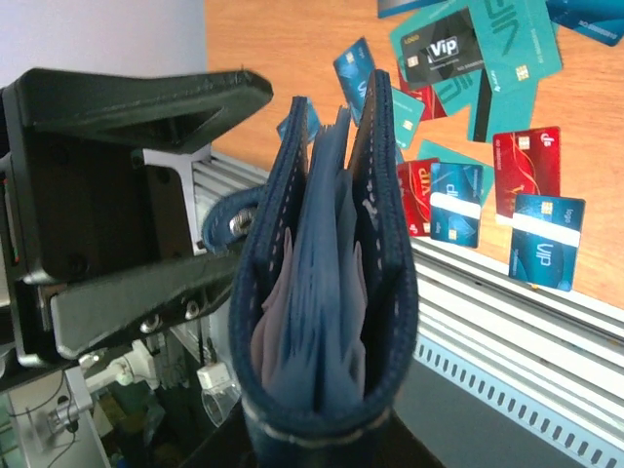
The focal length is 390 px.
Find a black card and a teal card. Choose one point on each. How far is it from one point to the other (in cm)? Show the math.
Black card: at (441, 51), depth ≈ 36.1 cm
Teal card: at (408, 107), depth ≈ 40.5 cm
Difference across the image ≈ 4.5 cm
Depth difference = 40.5 − 36.1 = 4.4 cm
Straight-line distance = √(difference across the image² + depth difference²) = √(4.5² + 4.4²) = 6.3 cm
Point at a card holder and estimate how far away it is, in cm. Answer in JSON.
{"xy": [278, 421], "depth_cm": 4.4}
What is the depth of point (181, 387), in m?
3.905
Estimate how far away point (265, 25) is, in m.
0.530
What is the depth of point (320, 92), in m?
0.490
